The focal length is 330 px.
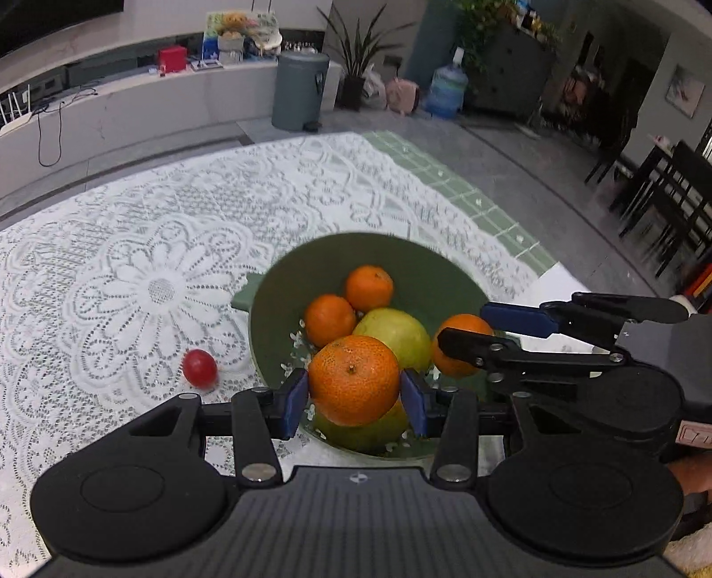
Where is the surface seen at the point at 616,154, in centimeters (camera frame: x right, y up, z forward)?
(238.9, 131.8, 215.0)

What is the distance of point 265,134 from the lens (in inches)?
57.60

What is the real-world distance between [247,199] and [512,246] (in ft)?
1.346

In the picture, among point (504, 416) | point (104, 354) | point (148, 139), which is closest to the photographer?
point (504, 416)

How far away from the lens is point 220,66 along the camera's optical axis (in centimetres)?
126.9

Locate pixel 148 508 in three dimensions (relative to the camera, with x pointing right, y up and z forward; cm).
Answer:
(-3.8, -3.9, 4.2)

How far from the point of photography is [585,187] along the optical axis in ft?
7.268

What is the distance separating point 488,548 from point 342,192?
0.488m

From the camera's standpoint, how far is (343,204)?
0.463m

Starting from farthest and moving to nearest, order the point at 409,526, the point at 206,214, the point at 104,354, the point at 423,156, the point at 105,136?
the point at 105,136 > the point at 423,156 > the point at 206,214 > the point at 104,354 > the point at 409,526

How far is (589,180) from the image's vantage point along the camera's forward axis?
93.79 inches

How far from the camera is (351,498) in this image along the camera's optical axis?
0.054 metres

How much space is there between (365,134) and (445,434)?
686mm

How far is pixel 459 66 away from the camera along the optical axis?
6.480 feet

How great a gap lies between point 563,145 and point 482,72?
5.331 ft

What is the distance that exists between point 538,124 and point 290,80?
3006mm

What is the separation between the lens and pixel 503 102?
2.498m

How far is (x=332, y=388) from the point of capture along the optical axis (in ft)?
0.471

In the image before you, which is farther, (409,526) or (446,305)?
(446,305)

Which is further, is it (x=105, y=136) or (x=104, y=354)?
(x=105, y=136)

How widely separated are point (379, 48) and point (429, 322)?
194.5 centimetres

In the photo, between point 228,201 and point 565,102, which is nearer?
point 228,201

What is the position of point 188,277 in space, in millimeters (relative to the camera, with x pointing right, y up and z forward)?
(-180, 21, 324)
